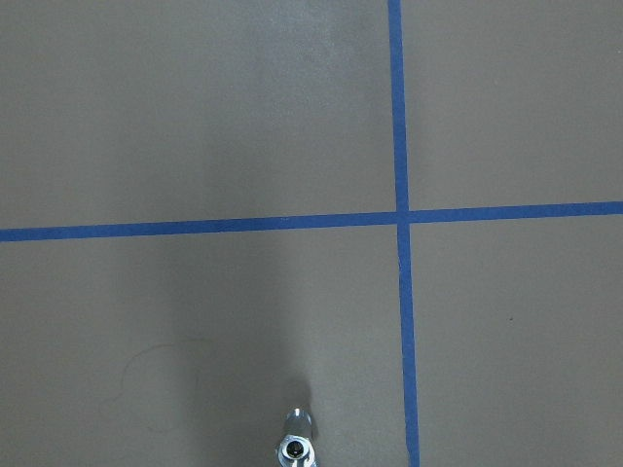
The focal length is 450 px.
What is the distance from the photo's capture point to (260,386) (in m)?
0.356

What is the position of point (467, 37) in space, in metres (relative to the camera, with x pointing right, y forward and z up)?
(0.123, 0.355, 0.154)

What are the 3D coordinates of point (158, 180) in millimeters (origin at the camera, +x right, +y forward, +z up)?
(-122, 357, 41)

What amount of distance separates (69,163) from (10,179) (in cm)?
5.0

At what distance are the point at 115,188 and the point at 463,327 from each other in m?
0.297

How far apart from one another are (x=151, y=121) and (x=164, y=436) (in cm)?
25.1

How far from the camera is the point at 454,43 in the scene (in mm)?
355

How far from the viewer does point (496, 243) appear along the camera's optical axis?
0.354 meters

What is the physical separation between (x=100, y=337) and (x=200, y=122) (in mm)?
189

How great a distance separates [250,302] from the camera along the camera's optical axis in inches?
14.03

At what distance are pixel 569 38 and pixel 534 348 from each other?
247 millimetres

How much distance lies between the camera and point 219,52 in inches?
14.03

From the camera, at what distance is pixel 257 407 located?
1.169ft

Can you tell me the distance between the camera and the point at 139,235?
0.357 meters

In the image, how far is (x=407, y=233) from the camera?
0.355m

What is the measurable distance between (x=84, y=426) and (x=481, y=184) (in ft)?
1.214

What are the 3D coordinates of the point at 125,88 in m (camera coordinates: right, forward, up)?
(-0.149, 0.357, 0.115)

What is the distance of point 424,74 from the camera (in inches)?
13.97
